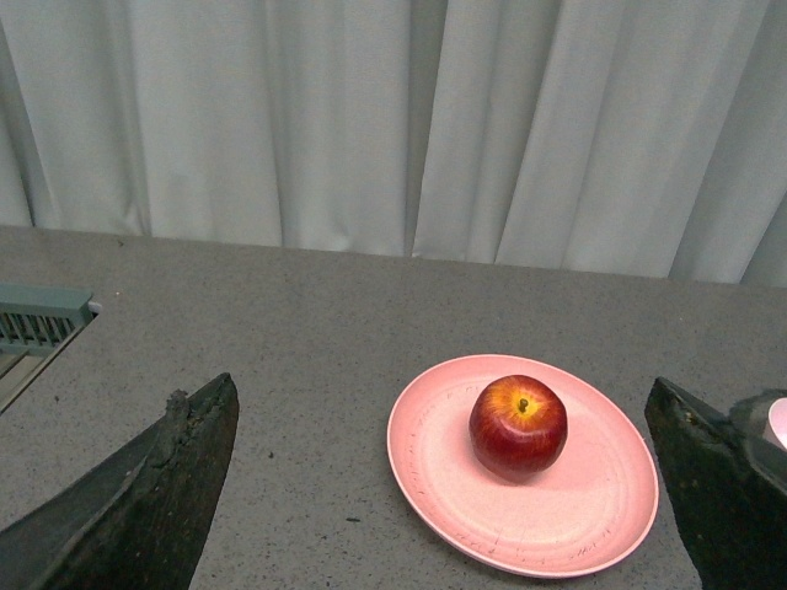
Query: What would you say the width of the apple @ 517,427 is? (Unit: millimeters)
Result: 76 mm
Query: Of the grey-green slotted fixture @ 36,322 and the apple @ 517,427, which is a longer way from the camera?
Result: the grey-green slotted fixture
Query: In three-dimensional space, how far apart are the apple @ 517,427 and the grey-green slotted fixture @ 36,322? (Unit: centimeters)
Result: 60.3 cm
